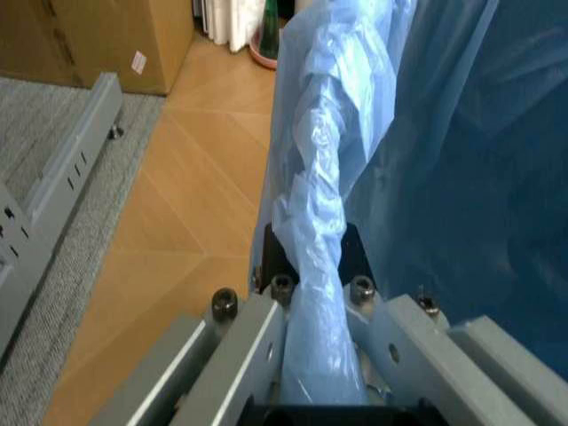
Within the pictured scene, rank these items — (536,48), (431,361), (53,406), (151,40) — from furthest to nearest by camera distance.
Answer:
(151,40) → (53,406) → (536,48) → (431,361)

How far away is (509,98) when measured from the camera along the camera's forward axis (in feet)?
0.541

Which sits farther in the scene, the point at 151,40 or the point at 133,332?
the point at 151,40

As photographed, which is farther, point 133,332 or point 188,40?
point 188,40

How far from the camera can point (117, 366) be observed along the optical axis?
1.529 ft

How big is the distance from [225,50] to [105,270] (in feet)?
2.421

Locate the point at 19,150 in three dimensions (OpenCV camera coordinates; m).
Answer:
(-0.649, -0.119, 0.700)

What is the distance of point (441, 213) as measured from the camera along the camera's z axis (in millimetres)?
209

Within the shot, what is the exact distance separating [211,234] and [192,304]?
12.7 centimetres

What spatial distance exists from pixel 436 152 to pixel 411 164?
0.017 meters

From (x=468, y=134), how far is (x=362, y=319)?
143 mm

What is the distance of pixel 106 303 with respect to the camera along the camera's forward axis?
0.520 m

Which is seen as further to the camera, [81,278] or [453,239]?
[81,278]

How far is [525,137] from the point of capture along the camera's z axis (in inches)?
6.62

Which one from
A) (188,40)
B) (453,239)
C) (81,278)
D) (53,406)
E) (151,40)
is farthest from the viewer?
(188,40)

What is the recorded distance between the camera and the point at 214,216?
25.27 inches

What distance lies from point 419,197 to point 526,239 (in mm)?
67

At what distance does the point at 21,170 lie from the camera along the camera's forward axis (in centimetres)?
66.7

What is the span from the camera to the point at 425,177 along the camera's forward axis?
205 millimetres

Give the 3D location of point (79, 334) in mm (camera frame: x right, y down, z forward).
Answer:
(-349, 153, 489)

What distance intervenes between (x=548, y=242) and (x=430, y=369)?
0.175 meters

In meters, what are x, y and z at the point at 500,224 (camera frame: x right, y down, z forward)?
(0.147, 0.004, 0.194)

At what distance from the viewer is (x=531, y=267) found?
18.8 centimetres
